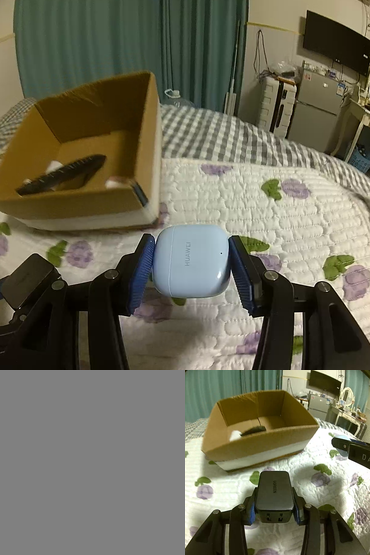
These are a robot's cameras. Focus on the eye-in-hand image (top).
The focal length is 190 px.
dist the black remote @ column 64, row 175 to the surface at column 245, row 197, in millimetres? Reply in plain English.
As the crow flies, the black remote @ column 64, row 175 to the surface at column 245, row 197 is 222 millimetres.
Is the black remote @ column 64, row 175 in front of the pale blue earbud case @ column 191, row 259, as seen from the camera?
no
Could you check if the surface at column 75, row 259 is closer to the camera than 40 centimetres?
yes
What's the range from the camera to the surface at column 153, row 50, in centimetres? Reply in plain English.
The range from the camera to the surface at column 153, row 50 is 157.7 centimetres.
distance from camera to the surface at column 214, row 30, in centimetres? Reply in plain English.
The z-distance from the camera to the surface at column 214, row 30 is 139.6 centimetres.
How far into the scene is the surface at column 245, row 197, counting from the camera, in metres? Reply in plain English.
From the lens, the surface at column 245, row 197 is about 0.221 metres away.
